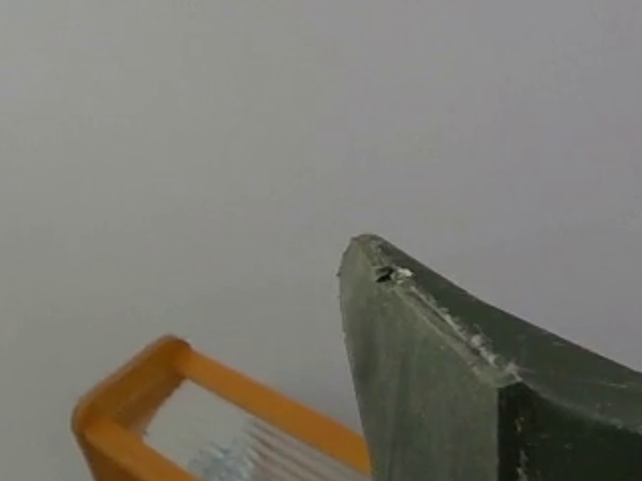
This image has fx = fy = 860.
nearest pick (pixel [124, 4], pixel [78, 223])	pixel [124, 4]
depth of pixel [535, 6] (centimetres)	62
range to pixel [609, 227] (centimetres)	71
distant one of pixel [511, 446], pixel [175, 305]	pixel [175, 305]
pixel [201, 410] z-depth (centimetres)	62
